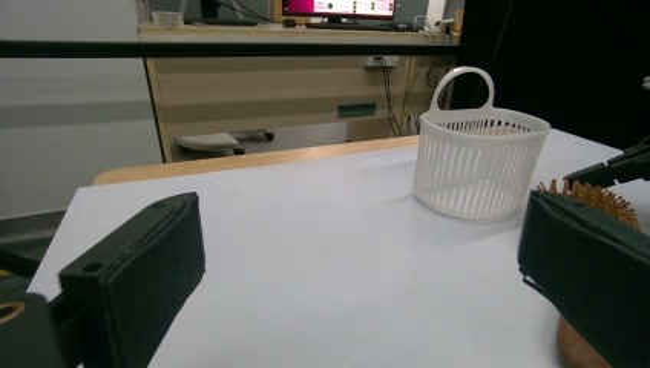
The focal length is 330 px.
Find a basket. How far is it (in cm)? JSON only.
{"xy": [480, 161], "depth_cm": 31.1}
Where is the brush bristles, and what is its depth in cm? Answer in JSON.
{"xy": [595, 197], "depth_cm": 34.1}
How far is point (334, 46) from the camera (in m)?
1.150
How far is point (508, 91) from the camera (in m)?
1.260
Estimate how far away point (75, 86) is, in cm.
112.1
